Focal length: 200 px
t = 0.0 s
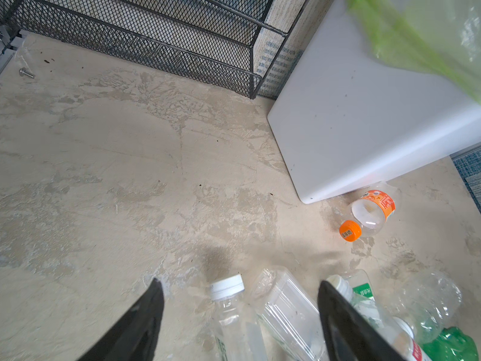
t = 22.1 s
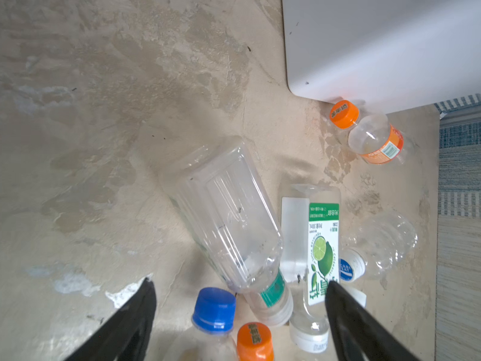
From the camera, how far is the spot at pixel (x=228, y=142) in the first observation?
372 millimetres

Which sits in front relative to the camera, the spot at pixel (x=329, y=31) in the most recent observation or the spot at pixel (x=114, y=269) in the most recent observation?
the spot at pixel (x=114, y=269) in the most recent observation

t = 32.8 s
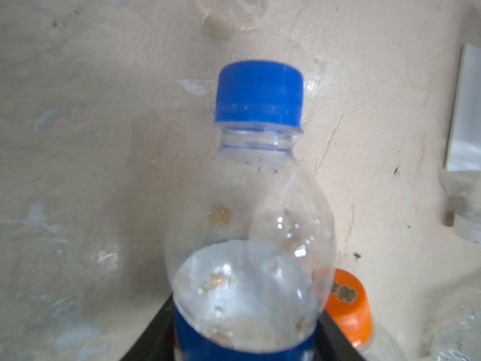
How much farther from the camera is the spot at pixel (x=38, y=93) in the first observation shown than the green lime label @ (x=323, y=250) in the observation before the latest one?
75 millimetres

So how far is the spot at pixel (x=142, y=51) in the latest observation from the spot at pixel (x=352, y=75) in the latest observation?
119 millimetres

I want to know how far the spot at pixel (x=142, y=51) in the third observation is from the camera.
87 millimetres

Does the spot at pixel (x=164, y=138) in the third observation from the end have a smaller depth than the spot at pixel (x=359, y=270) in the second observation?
no

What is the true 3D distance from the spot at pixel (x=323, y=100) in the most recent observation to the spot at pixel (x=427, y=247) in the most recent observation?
160 millimetres

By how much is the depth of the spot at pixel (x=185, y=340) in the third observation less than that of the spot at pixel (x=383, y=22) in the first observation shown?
135 millimetres

